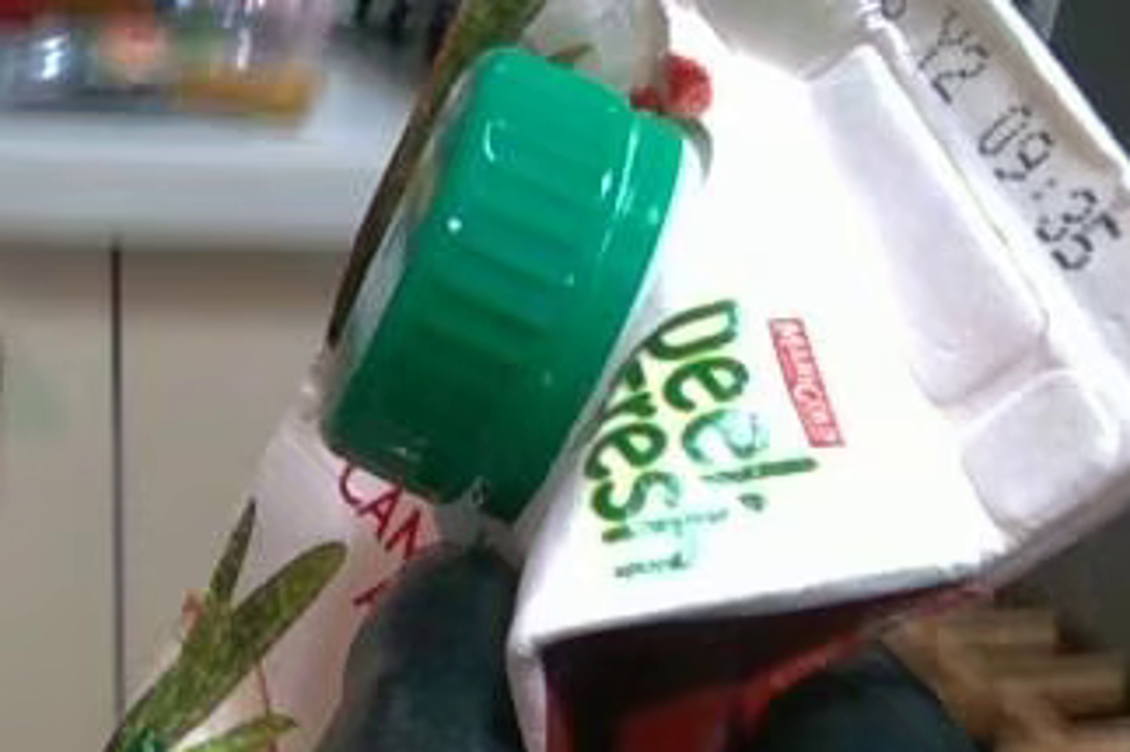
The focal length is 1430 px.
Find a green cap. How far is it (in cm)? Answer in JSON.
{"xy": [502, 285], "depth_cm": 7.9}
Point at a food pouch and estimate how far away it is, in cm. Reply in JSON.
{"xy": [921, 334], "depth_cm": 7.6}
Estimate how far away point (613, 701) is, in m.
0.075
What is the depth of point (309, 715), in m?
0.120
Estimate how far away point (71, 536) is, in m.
0.609
